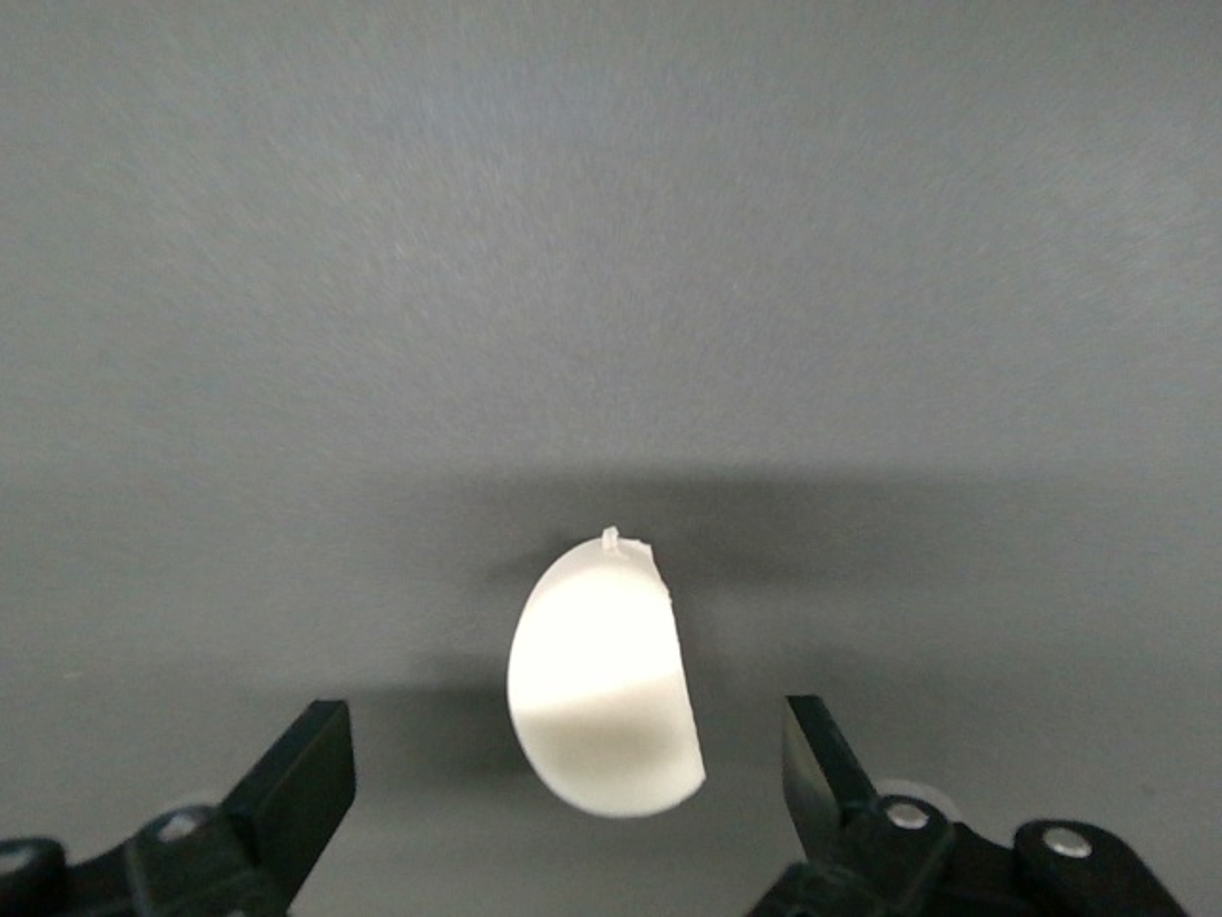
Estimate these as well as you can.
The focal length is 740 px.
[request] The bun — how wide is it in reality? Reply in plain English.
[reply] The bun: about 4.0 centimetres.
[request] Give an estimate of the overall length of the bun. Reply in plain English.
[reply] Around 6.3 centimetres, longest side.
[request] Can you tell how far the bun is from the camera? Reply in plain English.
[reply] Looks like 16.1 centimetres.
